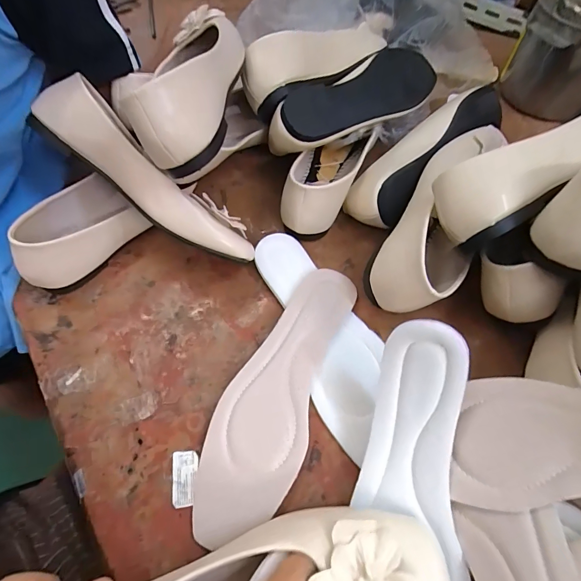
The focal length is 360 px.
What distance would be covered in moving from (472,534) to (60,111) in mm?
480

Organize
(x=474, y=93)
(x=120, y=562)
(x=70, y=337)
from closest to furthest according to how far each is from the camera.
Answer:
(x=120, y=562) < (x=70, y=337) < (x=474, y=93)

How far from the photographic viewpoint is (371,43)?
0.47 meters

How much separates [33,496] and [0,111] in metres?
0.37

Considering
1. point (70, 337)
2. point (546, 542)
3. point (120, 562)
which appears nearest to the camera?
point (546, 542)

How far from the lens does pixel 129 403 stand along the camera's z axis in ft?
1.05

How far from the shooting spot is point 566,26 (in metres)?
0.43

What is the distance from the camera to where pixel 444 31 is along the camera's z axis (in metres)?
0.51

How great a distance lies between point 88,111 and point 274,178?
21.1 cm

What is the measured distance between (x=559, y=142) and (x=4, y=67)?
47.7 cm

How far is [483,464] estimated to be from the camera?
248mm

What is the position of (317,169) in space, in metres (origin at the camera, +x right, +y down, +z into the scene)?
(0.034, -0.151, 0.456)

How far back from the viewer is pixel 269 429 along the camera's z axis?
0.30 m

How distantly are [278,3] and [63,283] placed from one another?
50.3cm

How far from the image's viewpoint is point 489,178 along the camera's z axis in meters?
0.29

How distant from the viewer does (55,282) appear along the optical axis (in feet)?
1.15

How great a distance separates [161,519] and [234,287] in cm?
20.7

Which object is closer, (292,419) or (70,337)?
(292,419)

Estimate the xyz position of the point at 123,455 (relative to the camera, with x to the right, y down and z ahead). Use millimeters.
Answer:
(-136, 134, 298)

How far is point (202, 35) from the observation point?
38.1 cm

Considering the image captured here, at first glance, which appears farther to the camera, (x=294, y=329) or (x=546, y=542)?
(x=294, y=329)

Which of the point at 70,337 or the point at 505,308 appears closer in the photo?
the point at 505,308

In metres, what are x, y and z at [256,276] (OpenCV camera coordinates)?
(-0.036, -0.015, 0.384)
